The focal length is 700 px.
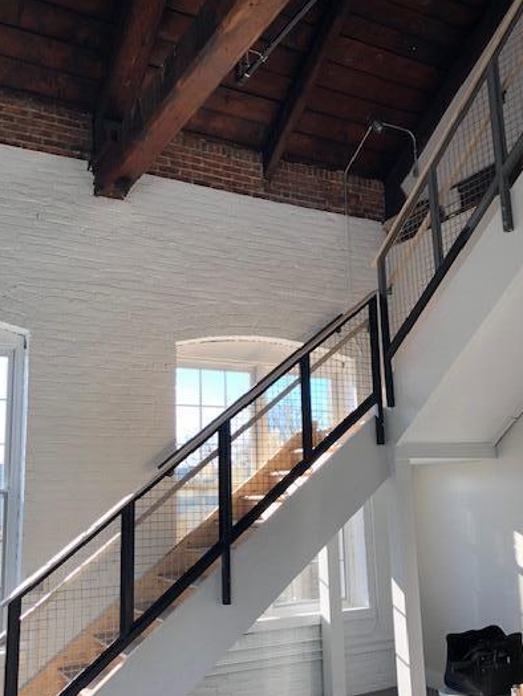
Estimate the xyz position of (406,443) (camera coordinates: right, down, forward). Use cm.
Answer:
(101, 66, 482)

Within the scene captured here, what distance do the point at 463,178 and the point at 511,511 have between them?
2.89 metres

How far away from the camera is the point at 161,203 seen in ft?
18.9

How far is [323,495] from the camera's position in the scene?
441cm

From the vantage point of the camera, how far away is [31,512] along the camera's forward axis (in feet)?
15.7

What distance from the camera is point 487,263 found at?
13.2 feet

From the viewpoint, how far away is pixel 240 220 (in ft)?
20.0

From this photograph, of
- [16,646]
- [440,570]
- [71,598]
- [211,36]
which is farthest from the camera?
[440,570]

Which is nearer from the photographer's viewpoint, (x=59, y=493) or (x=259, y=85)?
(x=59, y=493)

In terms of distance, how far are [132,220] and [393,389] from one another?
2471 millimetres

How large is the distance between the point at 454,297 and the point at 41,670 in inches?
136

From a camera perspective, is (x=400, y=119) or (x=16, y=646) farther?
(x=400, y=119)

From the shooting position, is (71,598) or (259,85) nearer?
(71,598)

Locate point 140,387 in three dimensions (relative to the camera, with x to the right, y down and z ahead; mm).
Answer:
(-937, 308, 5342)

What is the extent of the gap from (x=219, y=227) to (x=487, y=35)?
281cm

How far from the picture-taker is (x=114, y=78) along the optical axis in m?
5.12

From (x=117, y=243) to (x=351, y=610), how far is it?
3722 millimetres

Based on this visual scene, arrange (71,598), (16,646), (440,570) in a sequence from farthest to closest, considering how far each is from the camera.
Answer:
1. (440,570)
2. (71,598)
3. (16,646)

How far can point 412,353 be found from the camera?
15.2ft

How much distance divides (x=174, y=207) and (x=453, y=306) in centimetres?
261

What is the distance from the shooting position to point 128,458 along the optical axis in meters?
5.19

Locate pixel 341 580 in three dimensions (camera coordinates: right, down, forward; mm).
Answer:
(722, 2090, 6199)

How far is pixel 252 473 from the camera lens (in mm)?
5326
